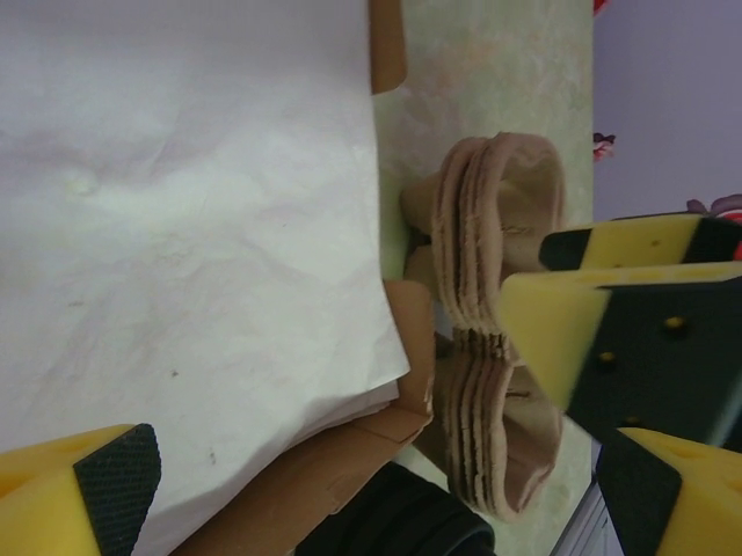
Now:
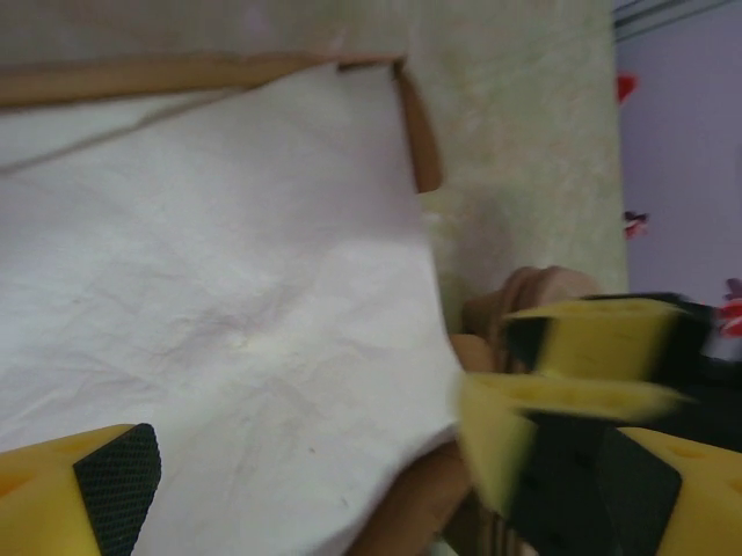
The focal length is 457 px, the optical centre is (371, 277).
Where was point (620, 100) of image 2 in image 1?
[596, 10]
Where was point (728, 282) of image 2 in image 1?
[688, 202]
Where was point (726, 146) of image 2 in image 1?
[698, 60]
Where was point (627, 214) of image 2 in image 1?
[596, 135]
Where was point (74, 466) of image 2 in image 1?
on the gripper
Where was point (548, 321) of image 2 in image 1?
moved
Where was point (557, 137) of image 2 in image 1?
[534, 30]
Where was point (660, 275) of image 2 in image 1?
[623, 198]
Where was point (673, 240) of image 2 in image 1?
[638, 161]
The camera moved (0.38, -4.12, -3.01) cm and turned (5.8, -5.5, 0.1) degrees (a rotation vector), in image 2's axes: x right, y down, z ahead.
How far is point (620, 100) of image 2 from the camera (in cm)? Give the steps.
Match in image 1: (596, 10)
Lens distortion: small
Corrected for the turn = (596, 10) rotated by (-5.8, 5.5, -0.1) degrees = (639, 56)
Parallax in y = 56 − 100 = -44 px
Pixels from centre = 56 − 277 = -221 px
Depth = (focal length × move down − pixels from centre × move ahead) / parallax = (457 × (-4.12) − (-221) × (-3.01)) / (-44) = (-1882.84 − 665.21) / (-44) = -2548.05 / (-44) = 57.9 cm
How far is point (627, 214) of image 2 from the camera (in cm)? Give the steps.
Match in image 1: (596, 135)
Lens distortion: small
Corrected for the turn = (596, 135) rotated by (-5.8, 5.5, -0.1) degrees = (646, 178)
Parallax in y = 178 − 214 = -36 px
Pixels from centre = 178 − 277 = -99 px
Depth = (focal length × move down − pixels from centre × move ahead) / parallax = (457 × (-4.12) − (-99) × (-3.01)) / (-36) = (-1882.84 − 297.99) / (-36) = -2180.83 / (-36) = 60.6 cm
